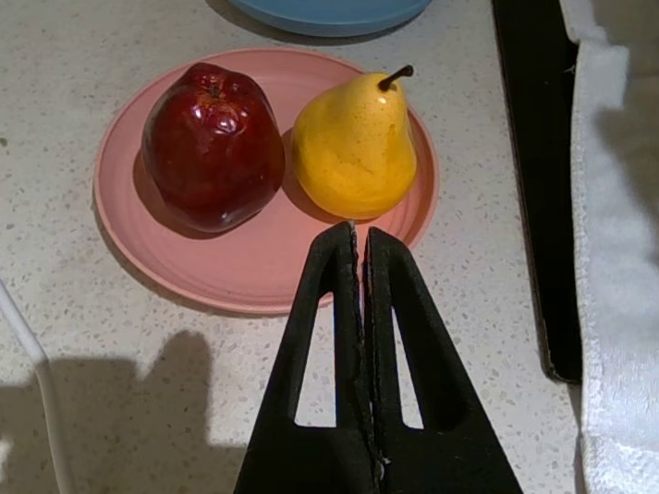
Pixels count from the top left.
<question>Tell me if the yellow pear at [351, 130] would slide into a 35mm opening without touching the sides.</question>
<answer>No.</answer>
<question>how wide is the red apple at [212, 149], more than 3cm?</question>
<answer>Yes.</answer>
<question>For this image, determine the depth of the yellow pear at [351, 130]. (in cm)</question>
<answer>27.4cm.</answer>
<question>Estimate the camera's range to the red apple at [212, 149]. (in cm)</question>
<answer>25.9cm.</answer>
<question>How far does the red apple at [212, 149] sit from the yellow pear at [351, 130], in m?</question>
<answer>0.065m.</answer>
